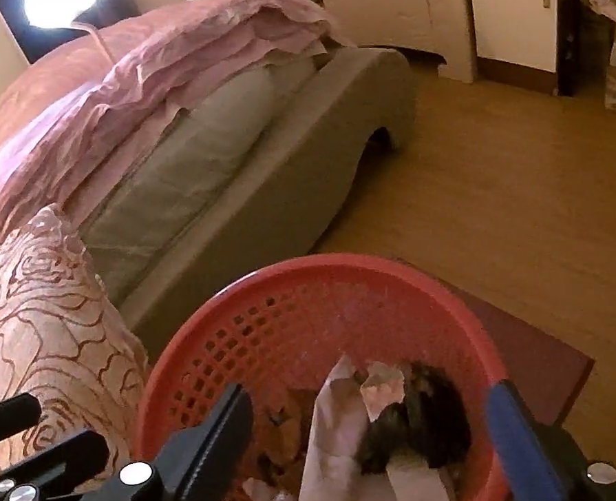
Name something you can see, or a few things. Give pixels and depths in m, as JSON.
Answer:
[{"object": "black bag", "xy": [429, 424], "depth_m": 0.215}, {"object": "bed", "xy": [112, 107], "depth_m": 0.677}, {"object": "basket", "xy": [208, 335], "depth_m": 0.258}]

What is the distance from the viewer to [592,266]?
2.382ft

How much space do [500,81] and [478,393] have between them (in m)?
1.36

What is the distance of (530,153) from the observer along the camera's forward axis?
997 millimetres

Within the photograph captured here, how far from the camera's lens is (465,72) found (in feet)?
4.25

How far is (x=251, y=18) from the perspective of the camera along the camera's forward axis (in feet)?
2.69

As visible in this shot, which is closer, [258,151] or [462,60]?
[258,151]

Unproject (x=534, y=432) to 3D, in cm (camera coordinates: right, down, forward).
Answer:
(4.9, 4.0, 7.8)

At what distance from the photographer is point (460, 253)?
2.845ft

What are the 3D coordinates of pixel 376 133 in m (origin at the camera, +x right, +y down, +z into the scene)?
(0.174, -0.313, 1.091)

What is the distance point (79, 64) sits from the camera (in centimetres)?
96.6

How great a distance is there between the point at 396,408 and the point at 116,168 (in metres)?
0.67

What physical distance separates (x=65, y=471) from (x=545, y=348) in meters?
0.38

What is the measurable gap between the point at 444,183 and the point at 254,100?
50.7 centimetres

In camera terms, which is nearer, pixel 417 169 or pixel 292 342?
pixel 292 342

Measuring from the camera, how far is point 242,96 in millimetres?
828

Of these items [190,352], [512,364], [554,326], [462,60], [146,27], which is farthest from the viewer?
[462,60]

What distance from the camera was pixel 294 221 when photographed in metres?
0.93
